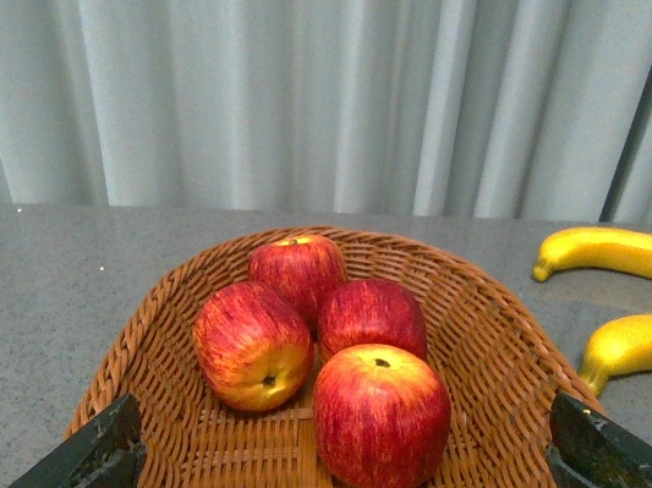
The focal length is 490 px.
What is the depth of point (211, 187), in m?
0.66
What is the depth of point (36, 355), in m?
0.36
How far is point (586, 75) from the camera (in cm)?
55.2
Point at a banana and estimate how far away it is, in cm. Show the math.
Location: (645, 340)
Endpoints: (624, 317), (638, 371)
Apparent size = sqrt((638 - 624)**2 + (371 - 317)**2) = 56 px
Actual size ~ 4.0 cm
Depth = focal length * actual size / apparent size = 490 * 4.0 / 56 = 35.0 cm
